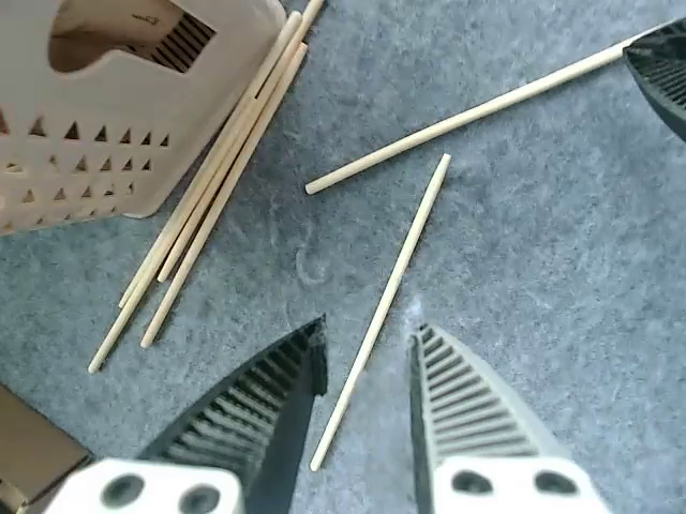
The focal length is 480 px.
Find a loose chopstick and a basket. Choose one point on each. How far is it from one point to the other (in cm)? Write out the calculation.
Loose chopstick: pixel (393, 282), depth ≈ 25.2 cm
Basket: pixel (97, 151), depth ≈ 19.6 cm
Difference across the image ≈ 13.7 cm
Depth difference = 25.2 − 19.6 = 5.6 cm
Distance = √(difference across the image² + depth difference²) = √(13.7² + 5.6²) = 14.8 cm
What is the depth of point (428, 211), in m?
0.24
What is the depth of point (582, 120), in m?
0.23
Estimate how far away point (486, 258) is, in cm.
24.4
